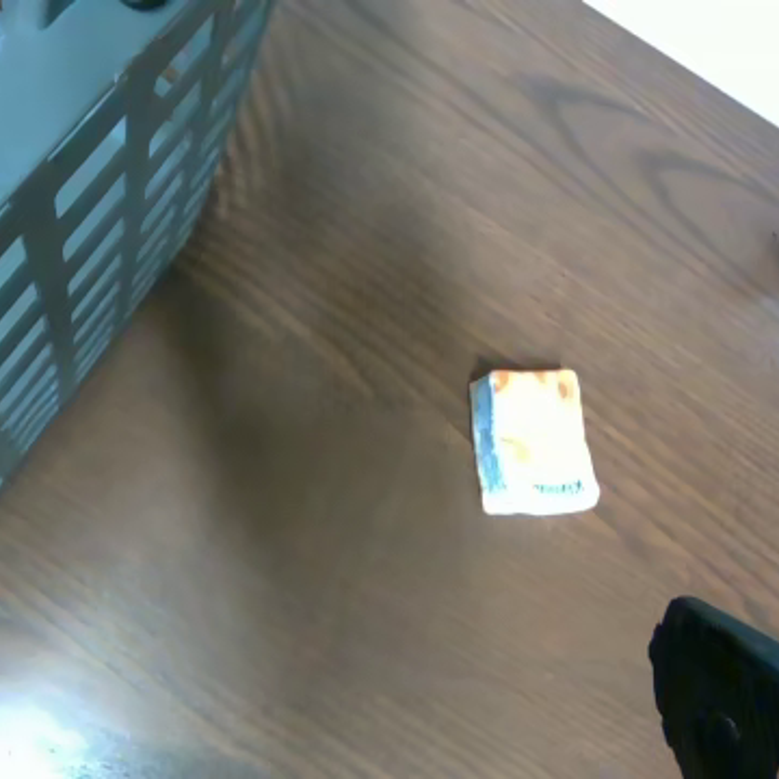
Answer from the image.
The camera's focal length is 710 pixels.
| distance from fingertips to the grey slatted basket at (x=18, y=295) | 0.114 m |
